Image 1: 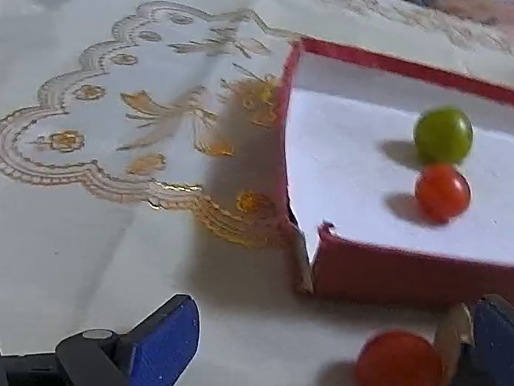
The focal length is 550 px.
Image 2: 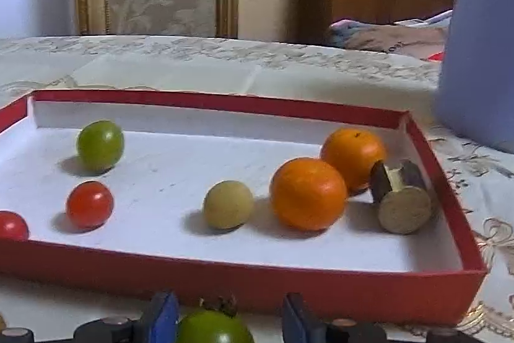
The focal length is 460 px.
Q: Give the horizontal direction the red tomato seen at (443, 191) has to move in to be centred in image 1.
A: left
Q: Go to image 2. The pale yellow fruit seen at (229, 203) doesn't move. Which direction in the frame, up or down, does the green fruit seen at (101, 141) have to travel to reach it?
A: down
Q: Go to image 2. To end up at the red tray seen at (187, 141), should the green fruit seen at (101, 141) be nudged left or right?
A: right
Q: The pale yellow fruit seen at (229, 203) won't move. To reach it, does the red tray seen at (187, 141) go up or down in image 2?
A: down
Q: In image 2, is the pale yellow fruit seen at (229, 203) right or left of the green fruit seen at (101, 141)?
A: right
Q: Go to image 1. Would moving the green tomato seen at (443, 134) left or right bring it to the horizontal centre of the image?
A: left
